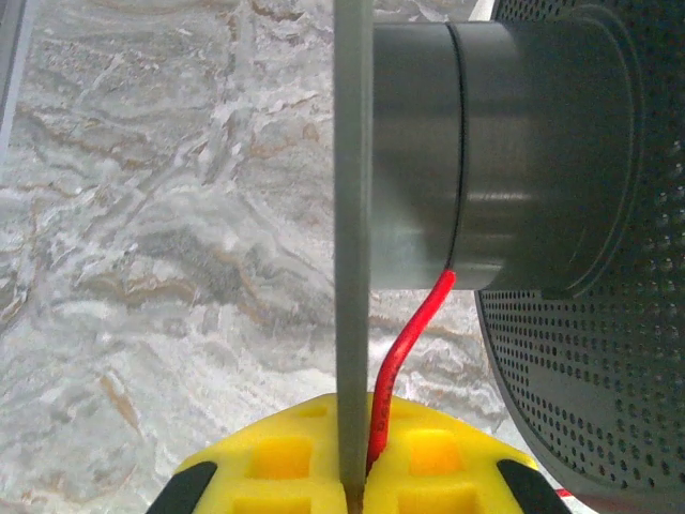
As far as I can tell, pixel (373, 414) is 3 inches from the camera.
As far as I can tell, pixel (515, 246) is 4 inches from the camera.
As far as I can tell, pixel (381, 223) is 4 inches from the camera.
